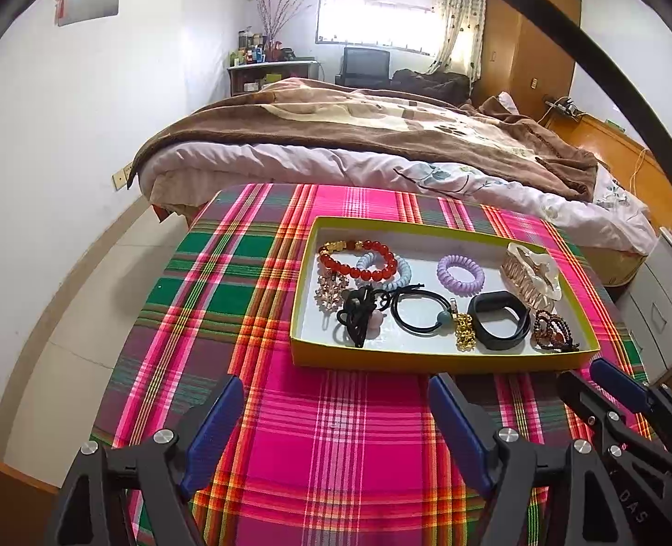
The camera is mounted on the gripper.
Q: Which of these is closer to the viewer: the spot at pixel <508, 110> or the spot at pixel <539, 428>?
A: The spot at pixel <539, 428>.
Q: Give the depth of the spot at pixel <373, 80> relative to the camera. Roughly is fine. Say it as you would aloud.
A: Two hundred nineteen centimetres.
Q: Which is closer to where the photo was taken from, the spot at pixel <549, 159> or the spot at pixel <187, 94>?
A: The spot at pixel <549, 159>.
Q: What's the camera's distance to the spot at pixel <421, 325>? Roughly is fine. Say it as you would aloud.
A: Twenty-three centimetres.
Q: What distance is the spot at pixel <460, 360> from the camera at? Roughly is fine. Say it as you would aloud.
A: Eighteen centimetres.
